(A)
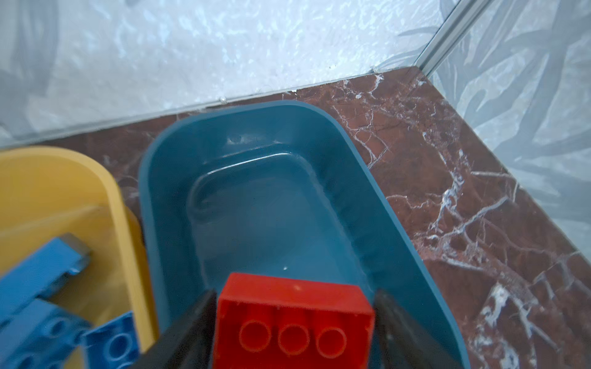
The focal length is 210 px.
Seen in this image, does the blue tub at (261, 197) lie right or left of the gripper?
left

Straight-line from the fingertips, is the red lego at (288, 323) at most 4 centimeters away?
yes

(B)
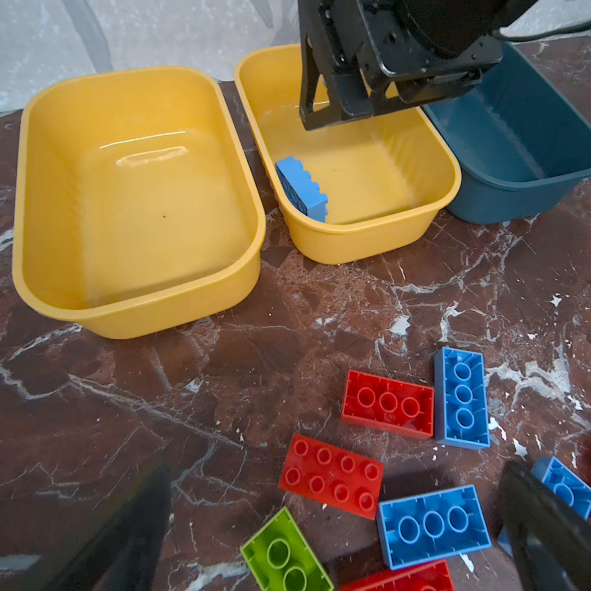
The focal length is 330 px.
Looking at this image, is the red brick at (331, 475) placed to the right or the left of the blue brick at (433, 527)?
left

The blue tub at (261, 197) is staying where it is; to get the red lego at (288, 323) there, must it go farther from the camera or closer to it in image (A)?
farther

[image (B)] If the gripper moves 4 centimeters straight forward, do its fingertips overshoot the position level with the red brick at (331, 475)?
no

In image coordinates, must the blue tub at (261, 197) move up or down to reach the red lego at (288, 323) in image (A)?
down

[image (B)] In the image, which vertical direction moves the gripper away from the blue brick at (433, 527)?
up

